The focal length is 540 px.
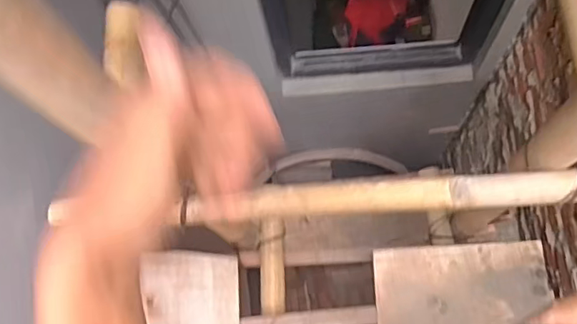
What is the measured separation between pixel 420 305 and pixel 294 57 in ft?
3.01

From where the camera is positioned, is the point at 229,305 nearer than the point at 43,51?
No

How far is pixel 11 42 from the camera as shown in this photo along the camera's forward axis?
1.269 ft

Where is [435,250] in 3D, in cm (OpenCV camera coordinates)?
(36.1, 21.6, 128.4)

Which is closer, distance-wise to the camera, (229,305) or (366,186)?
(366,186)

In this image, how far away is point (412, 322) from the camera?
4.076 ft

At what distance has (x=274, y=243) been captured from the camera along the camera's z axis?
4.521ft

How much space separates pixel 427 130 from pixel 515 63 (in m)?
0.74

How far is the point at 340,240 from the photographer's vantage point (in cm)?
227.7

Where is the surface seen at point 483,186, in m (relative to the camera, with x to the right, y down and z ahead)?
(0.281, 0.036, 0.752)

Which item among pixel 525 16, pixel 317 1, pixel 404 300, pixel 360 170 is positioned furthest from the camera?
pixel 317 1

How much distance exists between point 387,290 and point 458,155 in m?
1.10

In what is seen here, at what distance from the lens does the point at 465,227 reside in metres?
1.35

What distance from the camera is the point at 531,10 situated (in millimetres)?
1368

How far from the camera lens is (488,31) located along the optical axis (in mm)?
1480

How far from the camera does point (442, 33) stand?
2.45m

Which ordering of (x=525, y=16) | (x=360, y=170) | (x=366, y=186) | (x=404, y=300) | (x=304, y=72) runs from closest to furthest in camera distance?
(x=366, y=186) → (x=404, y=300) → (x=525, y=16) → (x=304, y=72) → (x=360, y=170)

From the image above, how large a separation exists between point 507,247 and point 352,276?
1450 millimetres

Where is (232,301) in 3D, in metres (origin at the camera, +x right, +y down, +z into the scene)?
(-0.131, 0.329, 1.265)

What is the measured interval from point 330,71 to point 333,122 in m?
0.40

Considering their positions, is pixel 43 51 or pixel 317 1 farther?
pixel 317 1

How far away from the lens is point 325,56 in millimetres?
1784

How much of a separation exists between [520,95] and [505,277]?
55.6 cm
